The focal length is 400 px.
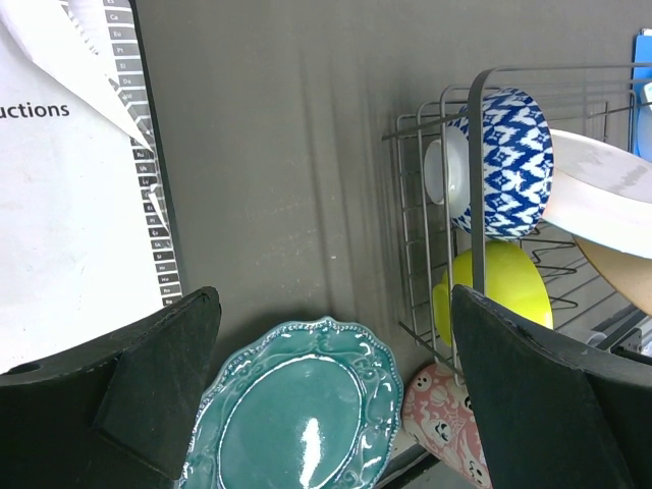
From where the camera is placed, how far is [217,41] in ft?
0.859

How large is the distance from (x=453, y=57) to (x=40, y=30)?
33.0cm

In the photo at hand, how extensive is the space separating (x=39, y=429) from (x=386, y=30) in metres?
0.356

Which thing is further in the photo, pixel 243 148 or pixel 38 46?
pixel 243 148

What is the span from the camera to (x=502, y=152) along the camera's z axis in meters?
0.262

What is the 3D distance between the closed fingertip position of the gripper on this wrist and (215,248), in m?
0.155

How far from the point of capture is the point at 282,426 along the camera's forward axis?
32.0 centimetres

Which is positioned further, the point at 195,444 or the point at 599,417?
the point at 195,444

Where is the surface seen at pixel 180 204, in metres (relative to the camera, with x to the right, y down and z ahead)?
(-0.099, -0.027, 0.262)

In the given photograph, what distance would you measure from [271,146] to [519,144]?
0.558ft

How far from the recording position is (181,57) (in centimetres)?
25.1

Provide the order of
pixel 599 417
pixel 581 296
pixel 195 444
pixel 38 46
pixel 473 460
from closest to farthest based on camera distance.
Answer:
pixel 599 417, pixel 38 46, pixel 195 444, pixel 473 460, pixel 581 296

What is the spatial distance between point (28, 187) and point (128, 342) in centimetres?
16.9

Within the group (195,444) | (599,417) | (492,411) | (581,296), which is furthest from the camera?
(581,296)

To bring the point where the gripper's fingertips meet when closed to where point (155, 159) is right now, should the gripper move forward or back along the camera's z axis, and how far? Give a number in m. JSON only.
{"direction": "forward", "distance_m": 0.078}

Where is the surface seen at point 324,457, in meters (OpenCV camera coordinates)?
(-0.006, 0.187, 0.347)

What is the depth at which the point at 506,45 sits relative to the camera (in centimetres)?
42.0

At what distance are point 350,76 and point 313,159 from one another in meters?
0.076

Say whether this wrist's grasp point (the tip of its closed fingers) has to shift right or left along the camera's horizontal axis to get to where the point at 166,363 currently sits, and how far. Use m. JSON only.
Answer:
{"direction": "left", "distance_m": 0.045}

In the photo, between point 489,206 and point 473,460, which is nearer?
point 489,206

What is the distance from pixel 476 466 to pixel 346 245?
0.690ft

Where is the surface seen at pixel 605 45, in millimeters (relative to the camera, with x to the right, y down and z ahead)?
(369, -269, 529)

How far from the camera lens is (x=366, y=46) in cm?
32.5

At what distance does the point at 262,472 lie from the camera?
0.314 metres

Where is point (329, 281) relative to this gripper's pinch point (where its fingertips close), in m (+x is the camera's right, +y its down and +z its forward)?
(-0.002, 0.012, 0.186)

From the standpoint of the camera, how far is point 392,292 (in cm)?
37.6

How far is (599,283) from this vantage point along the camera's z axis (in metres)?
0.609
